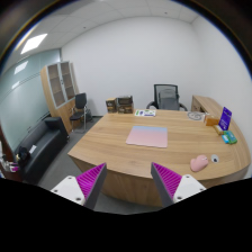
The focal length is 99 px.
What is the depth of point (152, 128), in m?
0.708
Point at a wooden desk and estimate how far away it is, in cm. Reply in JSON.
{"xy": [113, 146], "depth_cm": 60.4}
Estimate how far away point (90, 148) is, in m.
0.617
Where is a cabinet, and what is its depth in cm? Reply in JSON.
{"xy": [62, 81], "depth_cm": 184.7}
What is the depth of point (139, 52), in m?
1.567
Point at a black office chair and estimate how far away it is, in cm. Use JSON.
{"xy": [168, 98], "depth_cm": 139.0}
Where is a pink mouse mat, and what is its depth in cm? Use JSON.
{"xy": [148, 136], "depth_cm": 64.1}
